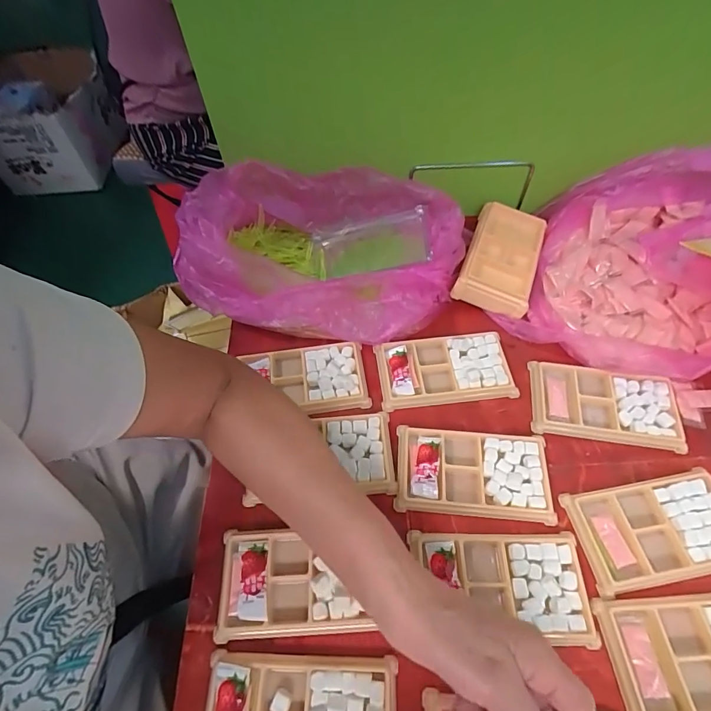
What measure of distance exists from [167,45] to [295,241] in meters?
0.640

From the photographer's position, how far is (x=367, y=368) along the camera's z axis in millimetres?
462

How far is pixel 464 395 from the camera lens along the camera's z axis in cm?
42.5

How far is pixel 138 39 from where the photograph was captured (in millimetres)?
853

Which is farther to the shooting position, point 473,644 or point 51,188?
point 51,188

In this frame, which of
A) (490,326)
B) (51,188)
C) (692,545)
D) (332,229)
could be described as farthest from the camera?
(51,188)

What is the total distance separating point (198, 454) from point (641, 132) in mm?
653

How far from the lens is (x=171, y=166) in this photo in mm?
1058

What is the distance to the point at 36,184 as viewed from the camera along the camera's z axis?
171.7 cm

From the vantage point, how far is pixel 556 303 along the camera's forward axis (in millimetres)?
472

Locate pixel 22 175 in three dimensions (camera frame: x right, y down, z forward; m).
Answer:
(-1.340, -0.724, 1.678)

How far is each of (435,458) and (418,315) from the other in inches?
5.89

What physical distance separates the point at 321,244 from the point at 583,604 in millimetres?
451

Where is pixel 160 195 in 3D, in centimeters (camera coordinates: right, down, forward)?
(-55.7, -45.7, 119.3)

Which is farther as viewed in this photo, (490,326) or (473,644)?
(490,326)

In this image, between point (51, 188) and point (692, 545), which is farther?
point (51, 188)

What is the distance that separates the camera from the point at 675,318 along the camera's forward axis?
1.507 ft

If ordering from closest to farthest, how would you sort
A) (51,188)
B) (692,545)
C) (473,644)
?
(473,644) → (692,545) → (51,188)

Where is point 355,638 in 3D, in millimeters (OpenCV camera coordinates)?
(0, 219, 323)

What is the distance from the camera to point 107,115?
176.6cm

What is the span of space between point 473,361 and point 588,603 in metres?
0.226

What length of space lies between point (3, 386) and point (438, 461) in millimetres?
311

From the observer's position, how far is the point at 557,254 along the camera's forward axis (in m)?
0.487
